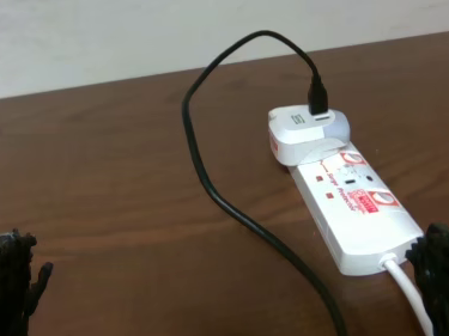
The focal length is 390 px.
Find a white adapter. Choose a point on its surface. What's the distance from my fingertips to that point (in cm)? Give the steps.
Where the fingertips would meet: at (213, 267), depth ≈ 9.5 cm
White adapter: at (309, 136), depth ≈ 33.8 cm
Ahead = object depth − fingertip depth = 33.8 − 9.5 = 24.3 cm
Right of the fingertips ≈ 8.3 cm
Down from the fingertips ≈ -2.5 cm
Distance = √(ahead² + right² + down²) = √(24.3² + 8.3² + (-2.5)²) = 25.8 cm
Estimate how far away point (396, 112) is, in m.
0.445
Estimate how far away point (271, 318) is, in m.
0.251
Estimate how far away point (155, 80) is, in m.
0.596
